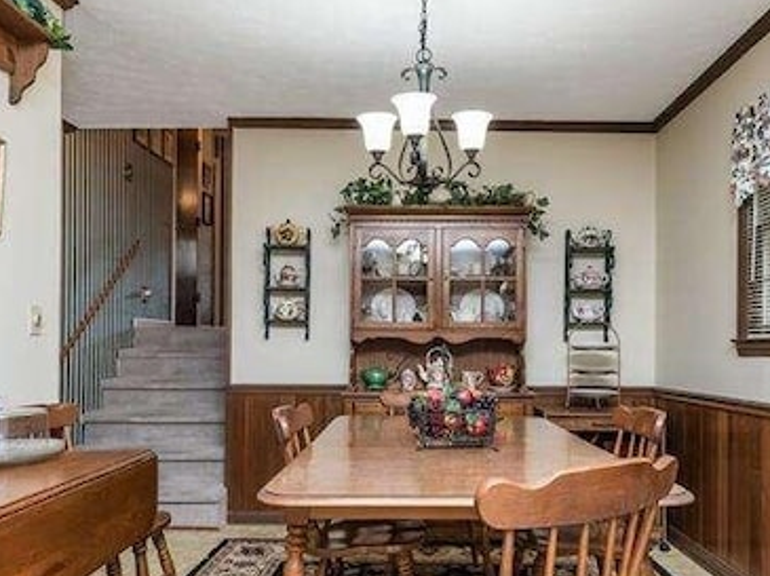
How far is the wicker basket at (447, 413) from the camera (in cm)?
235.7
